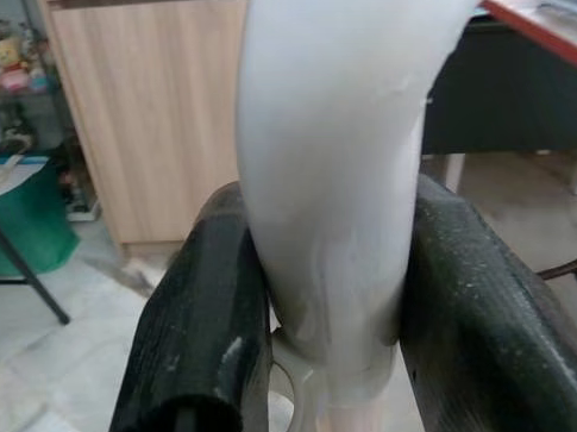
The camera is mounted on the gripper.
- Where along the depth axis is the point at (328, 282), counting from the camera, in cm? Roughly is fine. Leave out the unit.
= 7
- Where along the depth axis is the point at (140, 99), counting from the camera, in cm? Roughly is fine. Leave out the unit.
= 104
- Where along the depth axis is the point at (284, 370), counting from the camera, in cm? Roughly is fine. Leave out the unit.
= 8
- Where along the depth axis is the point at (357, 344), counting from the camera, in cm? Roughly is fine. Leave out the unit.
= 8
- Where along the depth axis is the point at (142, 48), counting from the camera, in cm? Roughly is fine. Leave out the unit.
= 97
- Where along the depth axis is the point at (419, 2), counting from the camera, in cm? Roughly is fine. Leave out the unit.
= 6
